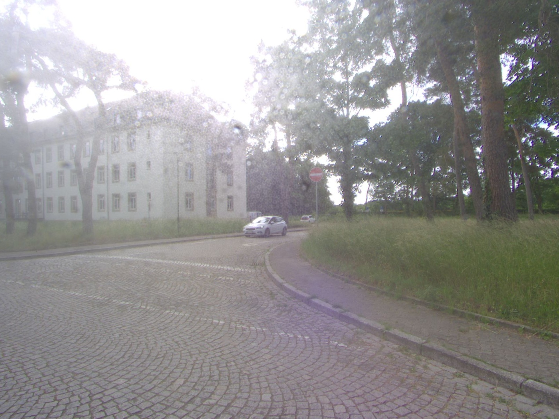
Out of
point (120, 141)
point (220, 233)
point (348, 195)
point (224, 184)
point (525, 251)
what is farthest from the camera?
point (224, 184)

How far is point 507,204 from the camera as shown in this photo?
9.54 meters

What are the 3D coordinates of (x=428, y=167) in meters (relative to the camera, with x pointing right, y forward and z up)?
(34.26, 79.15, 9.30)

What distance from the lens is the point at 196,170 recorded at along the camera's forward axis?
43400mm

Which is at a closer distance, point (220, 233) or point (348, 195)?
point (348, 195)

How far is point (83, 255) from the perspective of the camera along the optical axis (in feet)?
45.1

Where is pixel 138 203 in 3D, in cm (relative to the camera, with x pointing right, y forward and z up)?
(-1688, 4083, 71)

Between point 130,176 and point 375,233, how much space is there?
39.1 m

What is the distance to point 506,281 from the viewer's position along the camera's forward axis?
521cm

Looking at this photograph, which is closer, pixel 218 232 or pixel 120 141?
pixel 218 232

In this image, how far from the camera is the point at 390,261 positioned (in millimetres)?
7142

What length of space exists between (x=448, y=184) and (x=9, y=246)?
41738 millimetres

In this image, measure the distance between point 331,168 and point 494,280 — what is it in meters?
13.3

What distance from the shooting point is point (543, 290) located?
4.98 m

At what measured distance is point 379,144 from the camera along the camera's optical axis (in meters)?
16.6

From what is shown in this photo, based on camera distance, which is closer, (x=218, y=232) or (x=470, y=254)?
(x=470, y=254)

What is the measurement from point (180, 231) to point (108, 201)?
2531 cm

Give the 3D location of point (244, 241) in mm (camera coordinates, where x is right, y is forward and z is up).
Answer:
(-2074, 20426, -1816)

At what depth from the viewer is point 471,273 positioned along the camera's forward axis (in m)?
5.71

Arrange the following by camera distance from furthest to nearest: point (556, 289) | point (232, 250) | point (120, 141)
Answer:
point (120, 141) > point (232, 250) > point (556, 289)

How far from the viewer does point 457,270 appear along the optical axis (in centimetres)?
592

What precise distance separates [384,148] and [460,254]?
11.8 m

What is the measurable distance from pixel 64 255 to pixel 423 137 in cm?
1787
